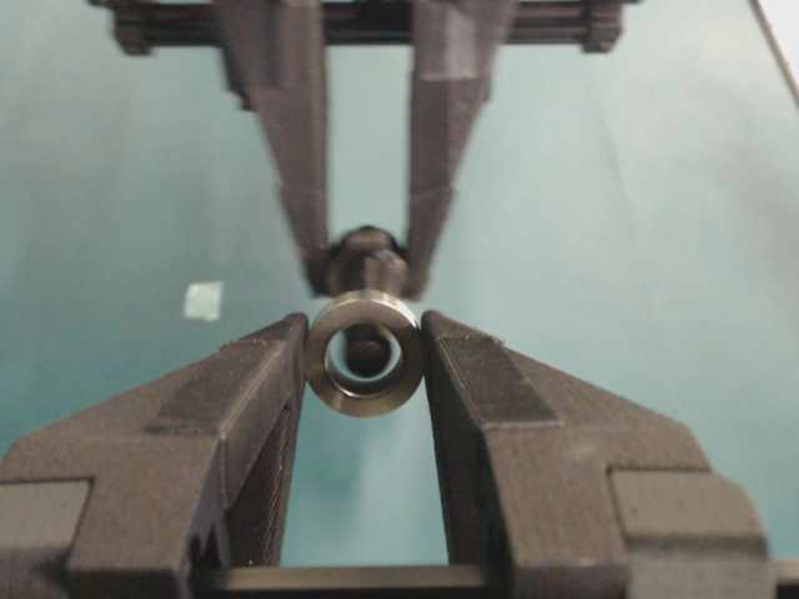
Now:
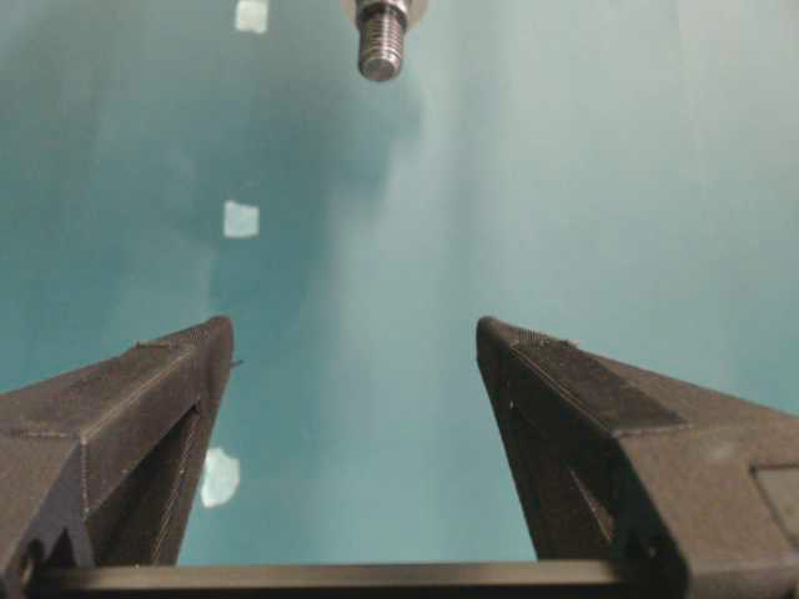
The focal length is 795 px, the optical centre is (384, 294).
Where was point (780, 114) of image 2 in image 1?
[771, 399]
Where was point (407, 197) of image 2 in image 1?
[372, 510]
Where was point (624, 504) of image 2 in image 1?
on the gripper
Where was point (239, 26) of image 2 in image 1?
[185, 314]
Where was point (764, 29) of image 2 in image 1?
[741, 308]
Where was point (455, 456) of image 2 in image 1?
out of view
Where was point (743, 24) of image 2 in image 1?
[719, 303]
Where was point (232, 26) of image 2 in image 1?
[178, 315]
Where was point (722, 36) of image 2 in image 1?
[700, 317]
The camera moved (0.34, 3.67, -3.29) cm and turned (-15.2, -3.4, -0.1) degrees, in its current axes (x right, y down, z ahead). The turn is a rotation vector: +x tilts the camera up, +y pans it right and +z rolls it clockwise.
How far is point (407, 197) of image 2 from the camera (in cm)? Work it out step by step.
Match in image 1: (372, 510)
Lens distortion: small
Corrected for the turn = (372, 510) rotated by (15.2, 3.4, 0.1) degrees = (419, 294)
Parallax in y = 294 - 197 = 97 px
Pixels from centre = 294 - 294 = 0 px
Depth = (focal length * move down - pixels from centre * move ahead) / parallax = (795 * 3.67 - 0 * (-3.29)) / 97 = (2917.65 - 0) / 97 = 2917.65 / 97 = 30.1 cm
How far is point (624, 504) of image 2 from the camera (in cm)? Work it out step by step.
Match in image 1: it moves with the camera, so can't triangulate
Estimated depth: about 8.2 cm
